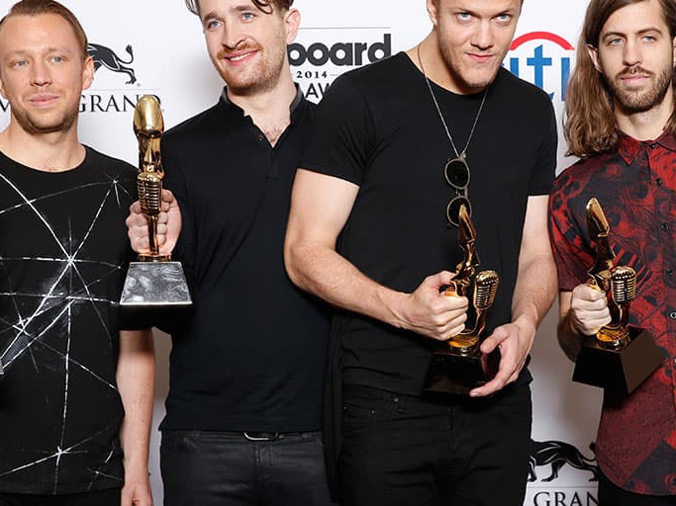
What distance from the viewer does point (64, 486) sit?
2.05 meters

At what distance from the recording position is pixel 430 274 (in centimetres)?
201

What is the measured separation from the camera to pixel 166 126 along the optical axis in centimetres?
308

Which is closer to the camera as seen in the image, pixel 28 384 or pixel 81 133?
pixel 28 384

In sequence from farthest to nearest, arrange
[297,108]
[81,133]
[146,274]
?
1. [81,133]
2. [297,108]
3. [146,274]

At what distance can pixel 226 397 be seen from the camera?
2199mm

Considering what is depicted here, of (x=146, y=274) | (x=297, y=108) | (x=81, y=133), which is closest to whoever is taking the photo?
(x=146, y=274)

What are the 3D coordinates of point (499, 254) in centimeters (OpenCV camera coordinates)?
(34, 0, 207)

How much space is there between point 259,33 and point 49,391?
913mm

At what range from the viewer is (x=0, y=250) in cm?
208

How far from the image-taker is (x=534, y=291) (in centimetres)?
212

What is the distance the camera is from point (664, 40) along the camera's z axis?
2191mm

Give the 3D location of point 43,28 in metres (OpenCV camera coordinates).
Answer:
(-0.65, -0.49, 2.19)

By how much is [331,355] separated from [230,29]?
2.55ft

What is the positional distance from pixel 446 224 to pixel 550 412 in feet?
4.53

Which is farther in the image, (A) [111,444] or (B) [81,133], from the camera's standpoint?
(B) [81,133]

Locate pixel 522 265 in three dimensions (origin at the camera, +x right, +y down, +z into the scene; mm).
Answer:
(408, 27, 2207)

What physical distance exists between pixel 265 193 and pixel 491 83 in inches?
21.5

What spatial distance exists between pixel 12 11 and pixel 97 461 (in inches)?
40.1

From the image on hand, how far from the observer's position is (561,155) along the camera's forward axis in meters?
3.08

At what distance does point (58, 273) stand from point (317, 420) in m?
0.64

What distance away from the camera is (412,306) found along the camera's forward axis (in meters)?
1.85

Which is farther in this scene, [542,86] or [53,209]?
[542,86]
